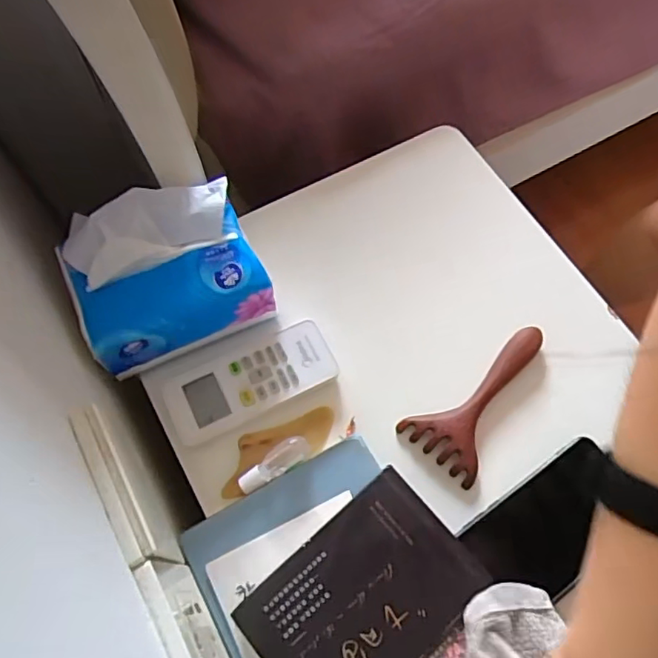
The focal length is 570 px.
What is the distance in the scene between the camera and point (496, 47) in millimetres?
623

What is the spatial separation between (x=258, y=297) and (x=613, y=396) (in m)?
0.290

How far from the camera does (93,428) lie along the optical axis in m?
0.290

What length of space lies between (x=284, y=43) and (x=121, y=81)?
19.1cm

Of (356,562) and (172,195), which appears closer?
(356,562)

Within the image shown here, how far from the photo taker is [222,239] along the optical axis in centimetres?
41.6

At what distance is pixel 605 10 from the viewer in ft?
2.236

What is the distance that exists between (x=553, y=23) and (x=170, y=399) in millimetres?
594

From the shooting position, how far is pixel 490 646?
1.090ft

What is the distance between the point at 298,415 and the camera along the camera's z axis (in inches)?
17.30

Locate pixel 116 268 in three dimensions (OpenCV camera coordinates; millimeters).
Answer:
(-146, -42, 390)

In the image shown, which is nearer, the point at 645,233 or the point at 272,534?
the point at 272,534

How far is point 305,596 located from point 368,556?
47 millimetres

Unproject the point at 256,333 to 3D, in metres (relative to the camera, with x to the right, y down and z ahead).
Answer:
(-0.059, 0.003, 0.458)

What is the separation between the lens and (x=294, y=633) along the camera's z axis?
1.139 ft

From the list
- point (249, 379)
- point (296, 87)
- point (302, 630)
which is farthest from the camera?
point (296, 87)

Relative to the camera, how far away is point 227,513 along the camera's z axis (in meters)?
0.394

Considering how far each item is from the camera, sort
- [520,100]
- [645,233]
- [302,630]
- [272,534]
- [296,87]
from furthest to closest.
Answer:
[520,100] > [645,233] > [296,87] > [272,534] > [302,630]

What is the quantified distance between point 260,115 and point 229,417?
0.310m

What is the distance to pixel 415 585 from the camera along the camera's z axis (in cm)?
36.2

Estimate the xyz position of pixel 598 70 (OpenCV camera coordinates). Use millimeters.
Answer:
(366, -351, 767)

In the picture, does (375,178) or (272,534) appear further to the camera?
(375,178)

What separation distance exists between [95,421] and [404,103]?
0.476 meters
